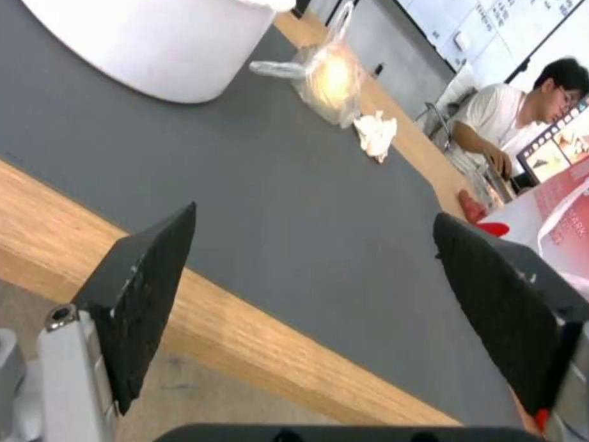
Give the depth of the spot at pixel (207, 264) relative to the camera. 19.7 centimetres
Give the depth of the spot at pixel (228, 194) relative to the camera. 23.8 centimetres
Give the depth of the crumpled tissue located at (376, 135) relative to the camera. 46.3 centimetres
